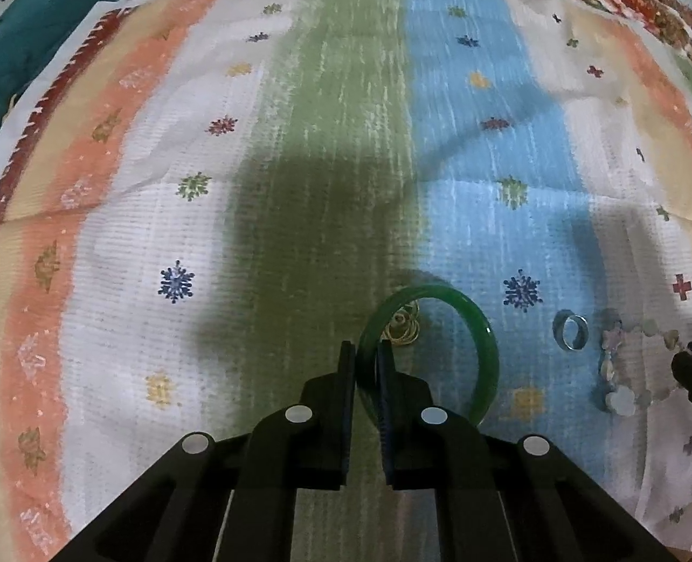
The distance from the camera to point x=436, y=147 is 18.6 cm.
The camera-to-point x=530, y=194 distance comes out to 17.1 cm.
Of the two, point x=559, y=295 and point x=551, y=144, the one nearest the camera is point x=559, y=295.
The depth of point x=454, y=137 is 18.8 cm.
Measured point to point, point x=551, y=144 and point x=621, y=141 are 8.1 cm apart.
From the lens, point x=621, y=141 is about 17.9 cm away.
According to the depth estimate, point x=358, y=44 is 22.2 cm from the camera.
